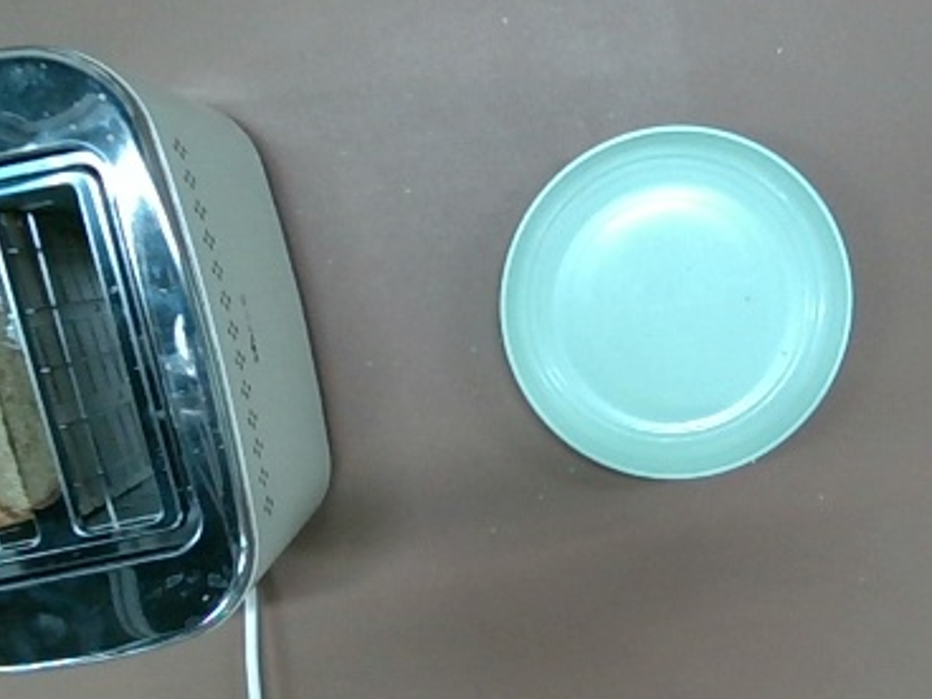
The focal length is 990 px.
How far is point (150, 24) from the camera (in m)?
0.545
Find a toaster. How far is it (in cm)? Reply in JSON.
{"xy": [49, 363], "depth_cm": 40.6}
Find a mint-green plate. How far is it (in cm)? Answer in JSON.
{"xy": [677, 300], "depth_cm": 56.9}
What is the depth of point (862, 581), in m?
0.605
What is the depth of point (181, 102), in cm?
44.7
